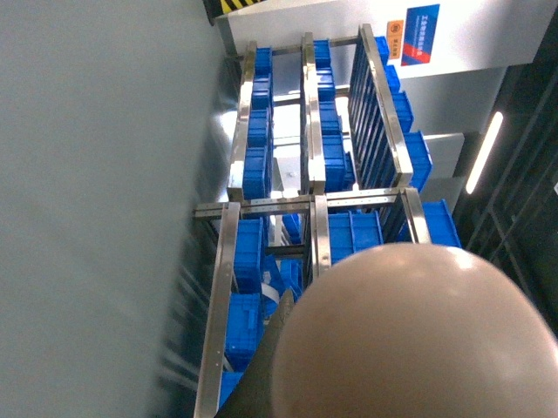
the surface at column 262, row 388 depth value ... 87 millimeters
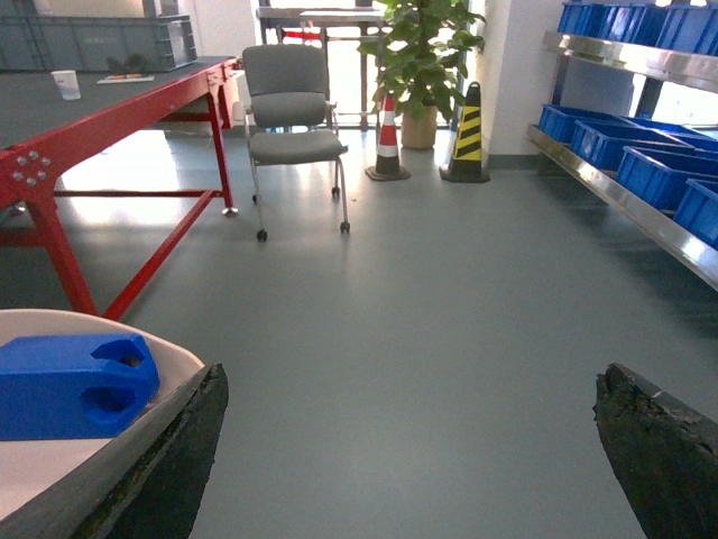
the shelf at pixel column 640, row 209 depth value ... 1972 millimeters
